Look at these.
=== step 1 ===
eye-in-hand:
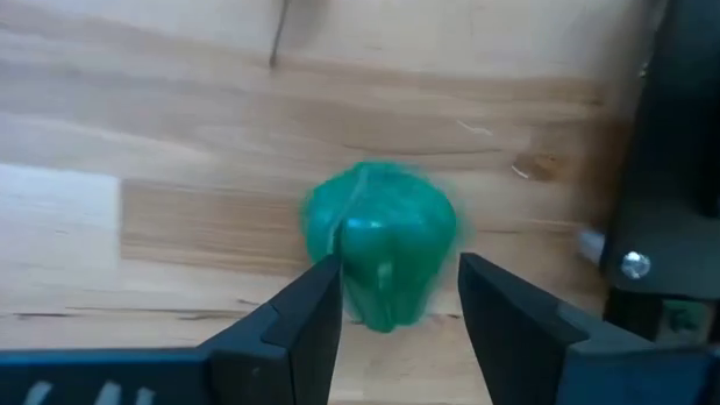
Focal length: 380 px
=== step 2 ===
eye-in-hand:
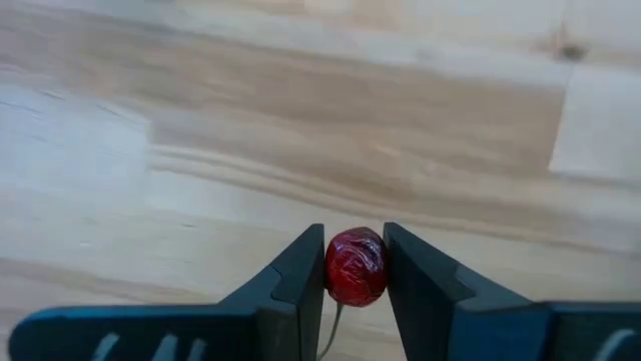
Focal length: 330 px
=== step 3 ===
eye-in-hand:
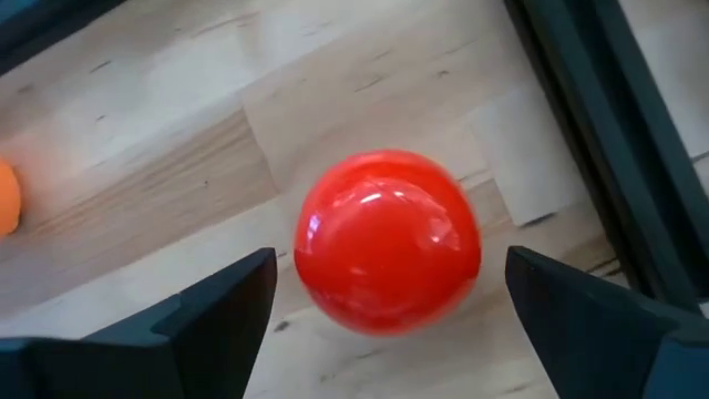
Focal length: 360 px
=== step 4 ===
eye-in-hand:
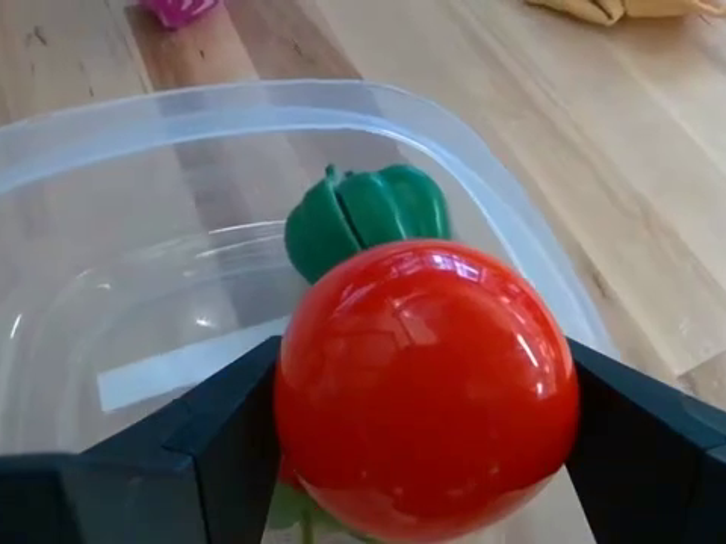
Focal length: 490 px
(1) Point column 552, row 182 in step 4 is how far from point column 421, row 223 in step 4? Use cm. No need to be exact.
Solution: Roughly 11 centimeters.
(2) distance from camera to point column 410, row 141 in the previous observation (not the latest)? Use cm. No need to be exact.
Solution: Roughly 13 centimeters.
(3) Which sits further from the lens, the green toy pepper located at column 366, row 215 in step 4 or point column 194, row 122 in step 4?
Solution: Point column 194, row 122 in step 4 sits farther back.
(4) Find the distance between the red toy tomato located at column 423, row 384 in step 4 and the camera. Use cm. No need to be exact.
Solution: Looks like 7 centimeters.
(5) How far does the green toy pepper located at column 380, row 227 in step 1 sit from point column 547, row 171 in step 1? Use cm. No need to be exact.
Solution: The distance is about 7 centimeters.
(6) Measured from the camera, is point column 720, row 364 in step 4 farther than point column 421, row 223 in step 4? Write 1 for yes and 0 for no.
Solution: 1
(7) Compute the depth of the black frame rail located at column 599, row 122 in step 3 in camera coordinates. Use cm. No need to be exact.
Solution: 10 centimeters.
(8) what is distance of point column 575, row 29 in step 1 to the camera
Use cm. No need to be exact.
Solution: It's roughly 14 centimeters from the lens.
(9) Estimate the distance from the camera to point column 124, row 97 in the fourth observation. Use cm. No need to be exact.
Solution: It's about 20 centimeters away.
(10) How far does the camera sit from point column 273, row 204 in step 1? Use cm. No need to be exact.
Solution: It's about 14 centimeters away.
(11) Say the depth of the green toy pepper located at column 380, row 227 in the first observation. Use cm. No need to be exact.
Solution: Maybe 12 centimeters.
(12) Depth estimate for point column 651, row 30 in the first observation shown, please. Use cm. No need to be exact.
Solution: About 14 centimeters.
